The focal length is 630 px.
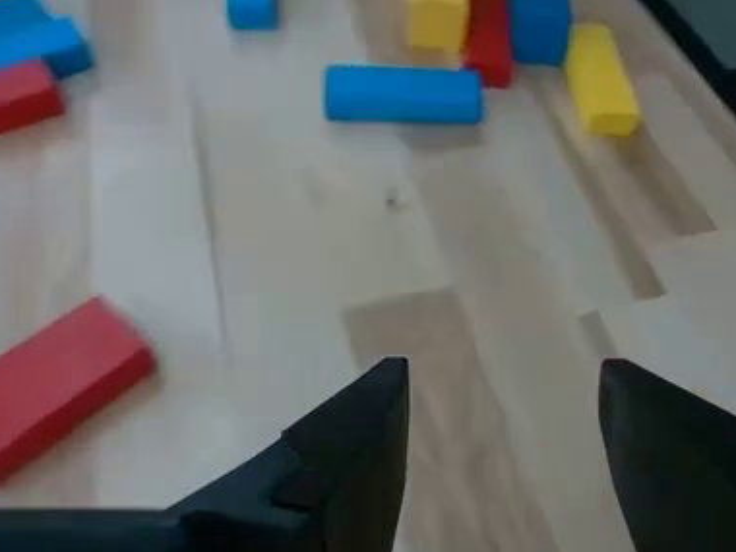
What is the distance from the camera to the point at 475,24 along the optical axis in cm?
32.8

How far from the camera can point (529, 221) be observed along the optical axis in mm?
271

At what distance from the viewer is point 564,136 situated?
11.91 inches

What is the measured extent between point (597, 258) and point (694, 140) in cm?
10.3

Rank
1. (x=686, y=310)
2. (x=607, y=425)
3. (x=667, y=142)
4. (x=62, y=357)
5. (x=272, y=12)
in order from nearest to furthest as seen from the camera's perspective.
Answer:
(x=607, y=425) → (x=62, y=357) → (x=686, y=310) → (x=667, y=142) → (x=272, y=12)

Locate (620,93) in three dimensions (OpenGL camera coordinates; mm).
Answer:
(126, 91, -299)

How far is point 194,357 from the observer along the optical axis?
0.233 m

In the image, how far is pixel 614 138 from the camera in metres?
0.302

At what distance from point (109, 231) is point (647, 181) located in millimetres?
238

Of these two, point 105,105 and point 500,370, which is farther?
point 105,105

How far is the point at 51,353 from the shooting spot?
217 mm

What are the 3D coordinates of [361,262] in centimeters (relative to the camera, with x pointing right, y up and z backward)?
(-0.2, 0.6, -25.7)

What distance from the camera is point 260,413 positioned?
221 mm

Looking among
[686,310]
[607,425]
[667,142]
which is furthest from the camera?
[667,142]

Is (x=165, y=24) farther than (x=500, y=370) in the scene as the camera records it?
Yes

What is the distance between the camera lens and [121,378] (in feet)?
0.719

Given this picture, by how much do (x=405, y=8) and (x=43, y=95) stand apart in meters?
0.191

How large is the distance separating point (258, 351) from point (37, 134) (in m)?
0.151

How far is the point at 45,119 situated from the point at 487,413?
23.5 centimetres

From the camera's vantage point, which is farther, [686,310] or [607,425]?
[686,310]

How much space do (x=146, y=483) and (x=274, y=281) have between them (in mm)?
84

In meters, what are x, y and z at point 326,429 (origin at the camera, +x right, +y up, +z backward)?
(-0.005, -0.018, -0.076)

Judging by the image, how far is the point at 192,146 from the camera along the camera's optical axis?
11.53 inches
